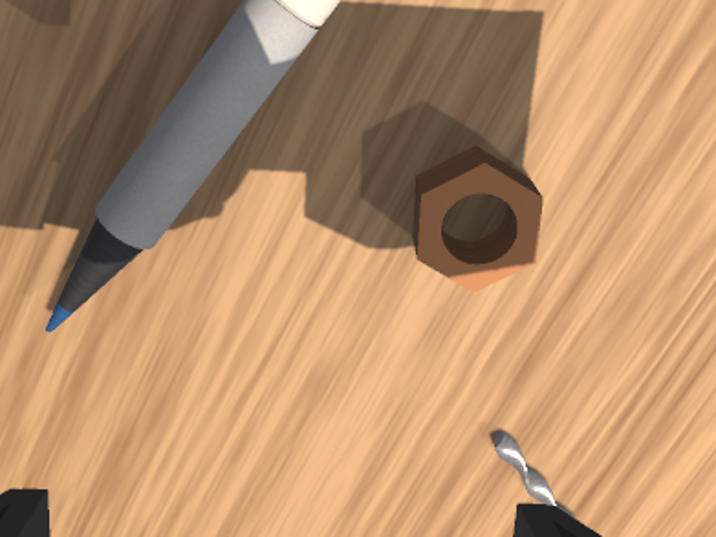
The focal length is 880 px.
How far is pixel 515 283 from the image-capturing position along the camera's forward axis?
209 millimetres

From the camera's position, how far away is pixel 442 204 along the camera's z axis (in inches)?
7.33

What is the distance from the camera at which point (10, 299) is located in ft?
0.683

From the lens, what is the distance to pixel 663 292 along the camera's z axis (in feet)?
0.691

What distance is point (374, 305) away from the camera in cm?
21.1

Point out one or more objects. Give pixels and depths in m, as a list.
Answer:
- nut (484,252): 0.197 m
- marker (204,118): 0.176 m

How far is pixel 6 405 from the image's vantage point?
22.0 centimetres

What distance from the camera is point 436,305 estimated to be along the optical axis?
21.1cm

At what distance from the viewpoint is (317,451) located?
227 mm
